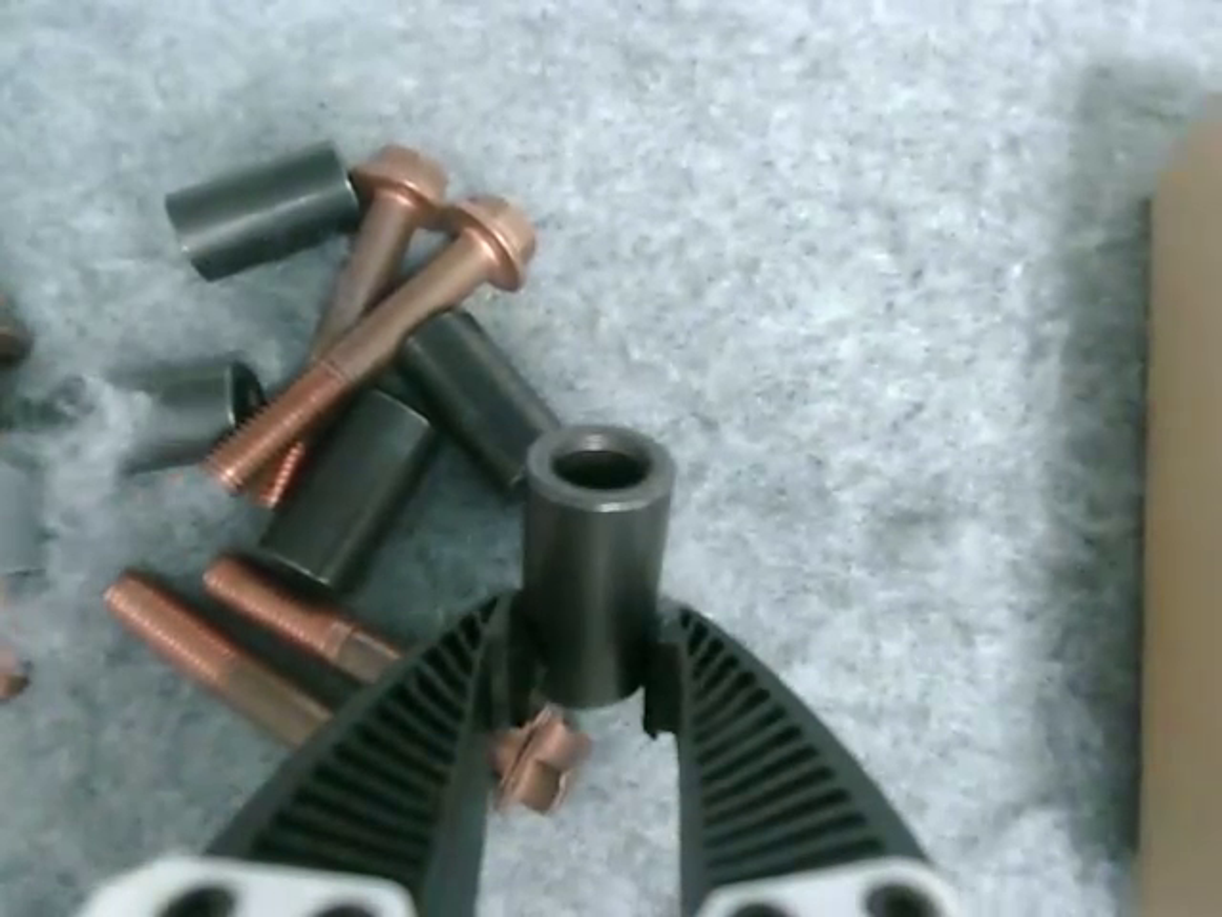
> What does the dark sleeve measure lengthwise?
4.1 cm
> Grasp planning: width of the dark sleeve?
1.8 cm
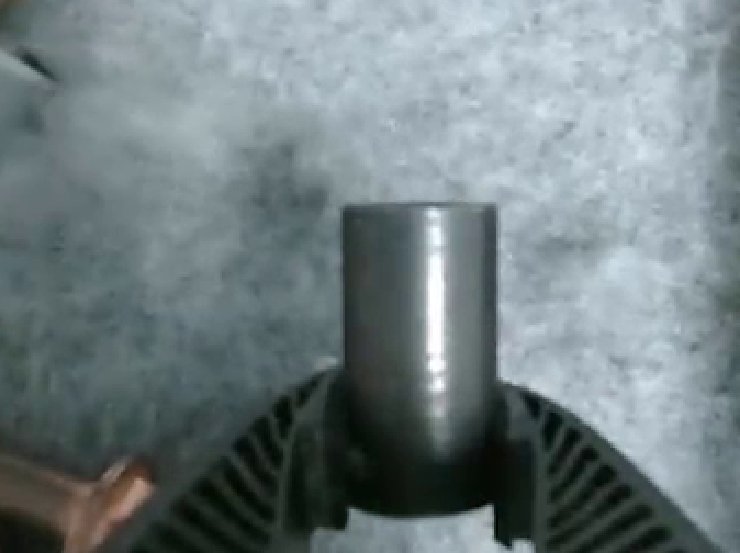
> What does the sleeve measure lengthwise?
3.7 cm
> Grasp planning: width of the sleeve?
1.8 cm
